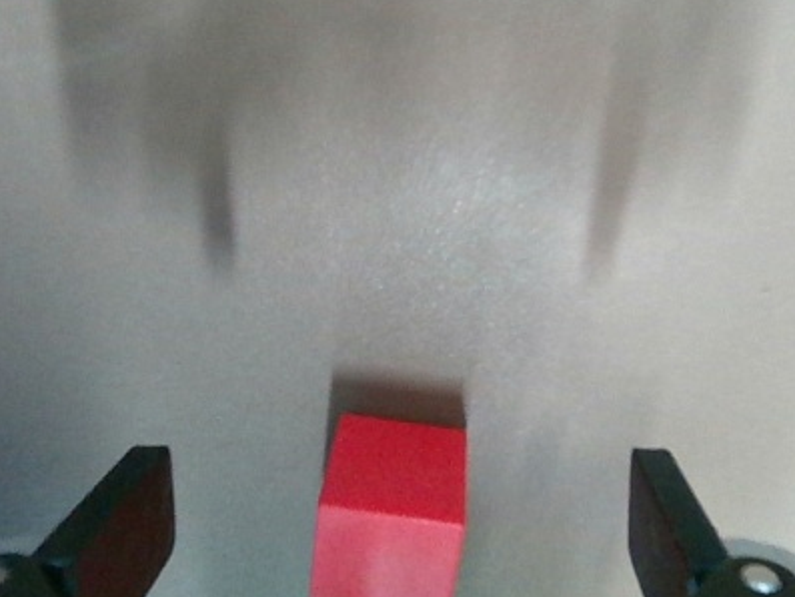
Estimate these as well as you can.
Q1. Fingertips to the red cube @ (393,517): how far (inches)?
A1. Estimated at 0.2 inches.

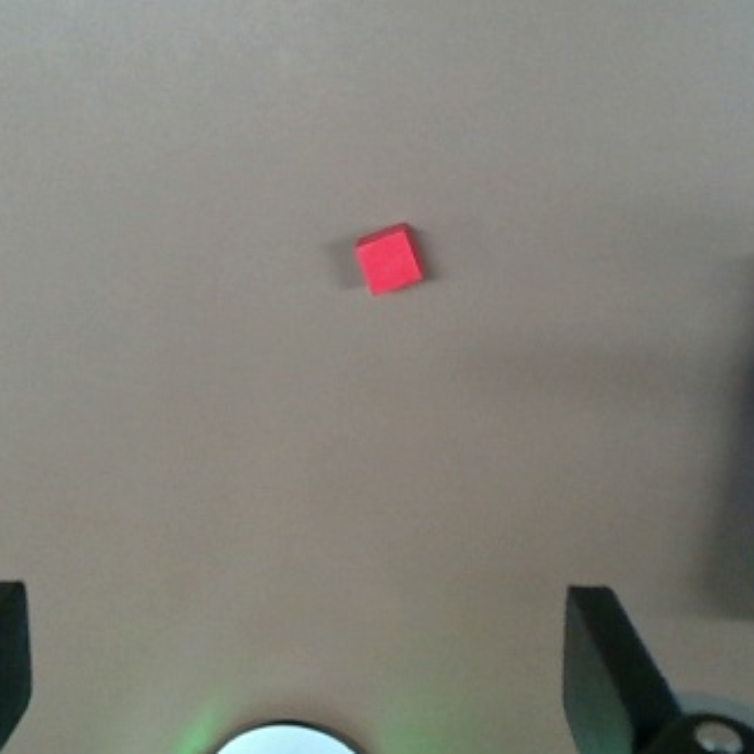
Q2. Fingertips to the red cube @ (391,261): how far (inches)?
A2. Estimated at 17.5 inches.

